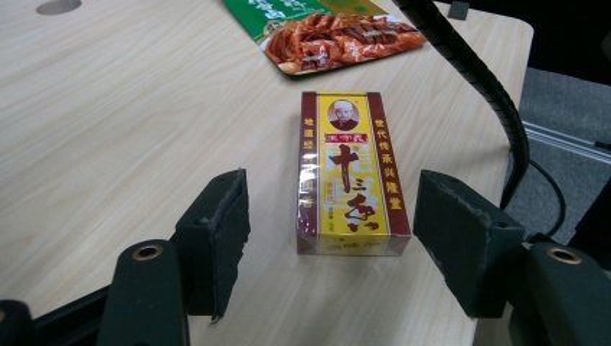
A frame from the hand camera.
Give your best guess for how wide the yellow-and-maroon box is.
5.6 centimetres
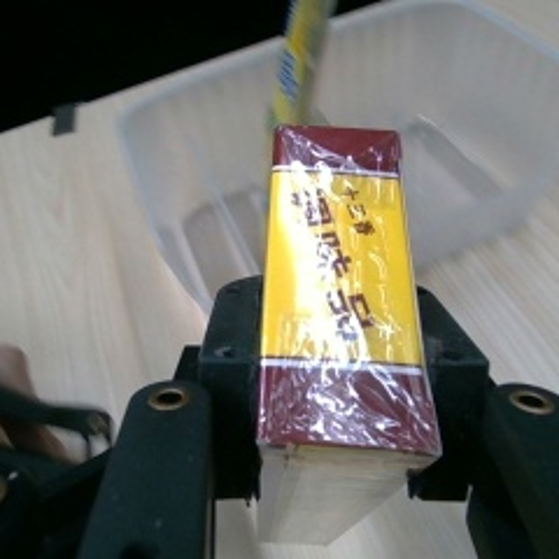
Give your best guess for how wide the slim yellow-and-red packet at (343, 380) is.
2.4 centimetres
